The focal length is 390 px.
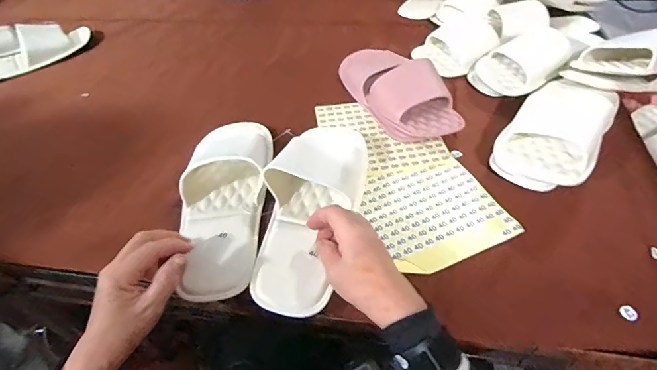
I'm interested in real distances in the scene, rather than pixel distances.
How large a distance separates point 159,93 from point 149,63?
100 millimetres

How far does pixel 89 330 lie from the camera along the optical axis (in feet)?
1.126

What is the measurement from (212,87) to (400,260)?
43.5cm

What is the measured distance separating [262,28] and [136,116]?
0.318 m

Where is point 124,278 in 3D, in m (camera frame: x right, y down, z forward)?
(-0.186, 0.084, 0.351)

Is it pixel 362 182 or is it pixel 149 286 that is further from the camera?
pixel 362 182

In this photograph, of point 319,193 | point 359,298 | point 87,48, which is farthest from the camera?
point 87,48

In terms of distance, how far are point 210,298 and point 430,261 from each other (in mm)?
237

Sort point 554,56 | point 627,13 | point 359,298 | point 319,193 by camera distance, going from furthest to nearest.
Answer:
1. point 627,13
2. point 554,56
3. point 319,193
4. point 359,298

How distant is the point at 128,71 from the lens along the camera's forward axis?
2.364ft

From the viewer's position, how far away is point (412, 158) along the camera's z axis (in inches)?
20.93

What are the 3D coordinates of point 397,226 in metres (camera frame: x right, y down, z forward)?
(0.081, 0.049, 0.459)

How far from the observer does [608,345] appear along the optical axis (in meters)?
0.382

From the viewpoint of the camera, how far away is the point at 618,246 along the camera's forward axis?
42.7cm

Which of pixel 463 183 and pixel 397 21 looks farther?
pixel 397 21

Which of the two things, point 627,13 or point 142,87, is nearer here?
point 142,87

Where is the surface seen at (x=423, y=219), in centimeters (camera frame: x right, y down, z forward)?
(11.4, 4.2, 46.3)

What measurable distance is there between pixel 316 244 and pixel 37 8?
108.5 centimetres

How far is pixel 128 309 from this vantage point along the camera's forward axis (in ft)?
1.141

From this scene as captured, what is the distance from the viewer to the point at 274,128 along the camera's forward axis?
1.937ft

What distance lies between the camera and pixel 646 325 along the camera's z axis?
1.214 feet

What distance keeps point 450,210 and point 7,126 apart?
76.1cm

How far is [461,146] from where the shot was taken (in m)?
0.543
